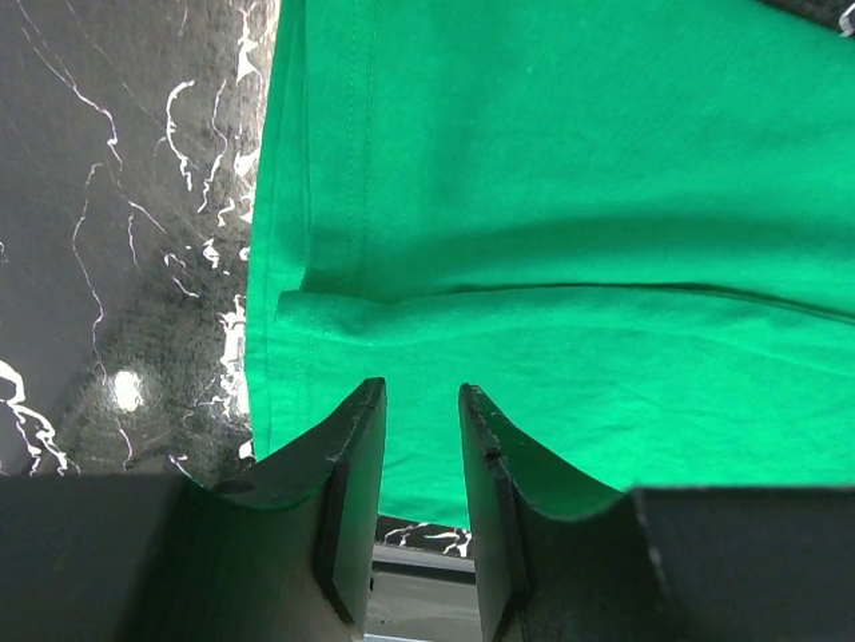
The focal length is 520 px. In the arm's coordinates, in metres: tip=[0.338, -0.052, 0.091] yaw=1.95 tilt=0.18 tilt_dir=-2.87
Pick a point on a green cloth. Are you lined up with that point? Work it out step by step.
Green cloth: at (575, 207)
Going straight down, the gripper lands at: (422, 296)
Gap right in the picture ≈ 0.055 m
Gap up in the picture ≈ 0.023 m
Picture right, in the arm's axes = (cos(yaw), sin(yaw)) = (cos(1.95), sin(1.95)) = (-0.370, 0.929)
Picture up, in the arm's axes = (-sin(yaw), cos(yaw)) = (-0.929, -0.370)
Move = gap right · picture right + gap up · picture up = 0.055 · (-0.370, 0.929) + 0.023 · (-0.929, -0.370) = (-0.042, 0.043) m
Goal = tip + move = (0.338, -0.052) + (-0.042, 0.043) = (0.296, -0.009) m
Length of the move = √((-0.042)² + 0.043²) = 0.060 m
Lined up (within 0.02 m)? 0.060 ≥ 0.02, so no
